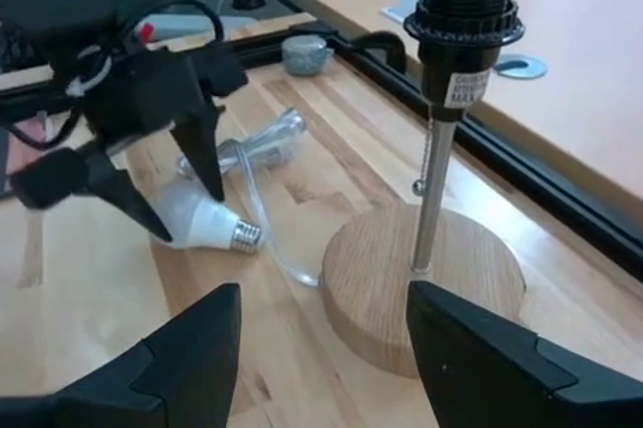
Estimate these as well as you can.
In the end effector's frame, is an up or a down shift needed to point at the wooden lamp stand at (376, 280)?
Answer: down
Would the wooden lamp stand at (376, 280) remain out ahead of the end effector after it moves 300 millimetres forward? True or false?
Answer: false
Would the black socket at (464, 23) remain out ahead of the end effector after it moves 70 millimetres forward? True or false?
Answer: true
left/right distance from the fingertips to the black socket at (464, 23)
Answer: right 6.0 centimetres
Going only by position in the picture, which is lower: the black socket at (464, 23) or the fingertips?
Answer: the fingertips
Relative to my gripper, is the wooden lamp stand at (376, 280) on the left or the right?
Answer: right
